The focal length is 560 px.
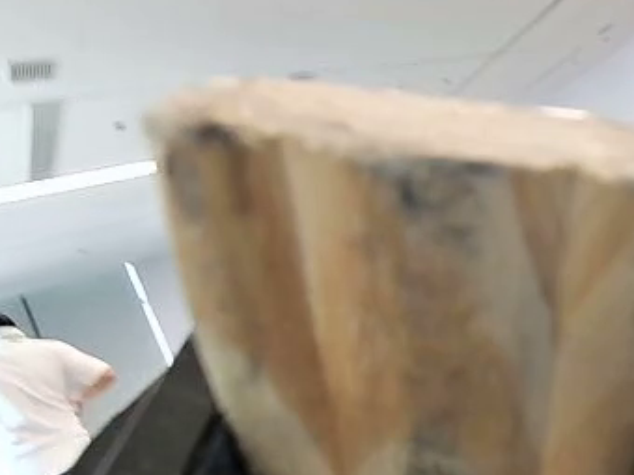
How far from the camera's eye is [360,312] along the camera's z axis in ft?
0.18

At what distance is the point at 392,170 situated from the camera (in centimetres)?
4.9

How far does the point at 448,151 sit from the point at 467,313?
0.052ft

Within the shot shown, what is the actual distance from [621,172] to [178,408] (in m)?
0.05

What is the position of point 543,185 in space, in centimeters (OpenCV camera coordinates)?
(1.9, -0.4, 4.6)

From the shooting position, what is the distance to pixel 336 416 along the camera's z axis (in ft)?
0.20

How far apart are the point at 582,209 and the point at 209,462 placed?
4.4cm

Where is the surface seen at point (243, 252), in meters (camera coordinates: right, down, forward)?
(-0.007, 0.001, 0.057)

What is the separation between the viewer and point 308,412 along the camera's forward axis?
0.198ft

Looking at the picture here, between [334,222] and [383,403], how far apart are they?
0.02 meters

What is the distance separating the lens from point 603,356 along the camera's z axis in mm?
52

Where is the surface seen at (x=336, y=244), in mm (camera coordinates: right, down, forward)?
(2, 1, 54)

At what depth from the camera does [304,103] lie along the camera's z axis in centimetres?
5.5

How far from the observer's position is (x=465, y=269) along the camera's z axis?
51 mm

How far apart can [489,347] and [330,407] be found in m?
0.02

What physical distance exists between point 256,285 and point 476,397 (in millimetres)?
25

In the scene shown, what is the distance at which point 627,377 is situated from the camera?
2.08 inches

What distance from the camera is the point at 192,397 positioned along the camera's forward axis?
0.07m
